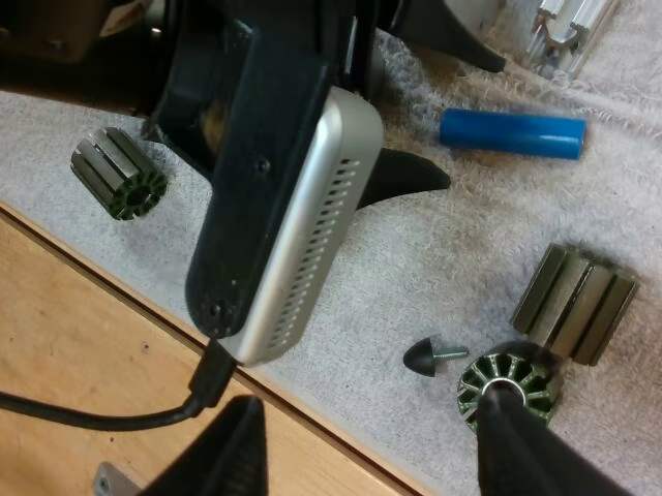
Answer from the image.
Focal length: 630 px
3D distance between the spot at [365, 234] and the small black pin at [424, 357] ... 0.073 meters
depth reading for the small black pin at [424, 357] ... 0.310 meters
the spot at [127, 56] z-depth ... 0.180 meters
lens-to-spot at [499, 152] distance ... 0.302 meters
